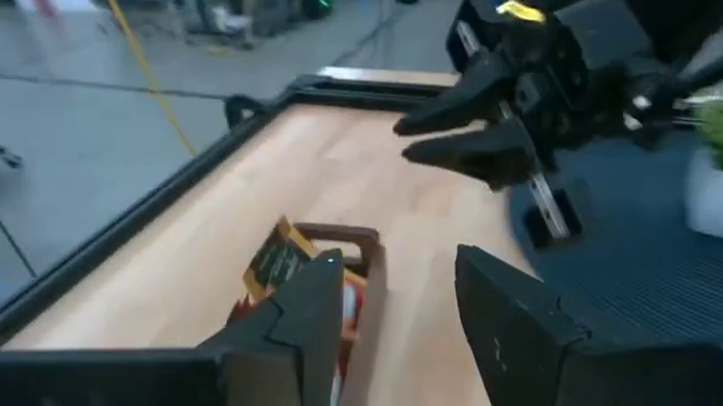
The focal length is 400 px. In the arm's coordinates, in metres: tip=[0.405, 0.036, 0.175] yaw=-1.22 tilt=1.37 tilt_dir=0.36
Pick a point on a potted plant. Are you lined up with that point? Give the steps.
Potted plant: at (719, 175)
Going straight down, the gripper lands: below the picture
Error right in the picture ≈ 0.274 m
Error up in the picture ≈ 0.192 m
Picture right, in the arm's axes = (cos(yaw), sin(yaw)) = (cos(-1.22), sin(-1.22)) = (0.344, -0.939)
Picture up, in the arm's axes = (-sin(yaw), cos(yaw)) = (0.939, 0.344)
Move = error right × picture right + error up × picture up = 0.274 × (0.344, -0.939) + 0.192 × (0.939, 0.344) = (0.275, -0.191) m
Target = tip + move = (0.405, 0.036) + (0.275, -0.191) = (0.680, -0.155) m
Length of the move = √(0.275² + (-0.191)²) = 0.335 m
Lined up (within 0.02 m)? 0.335 ≥ 0.02, so no
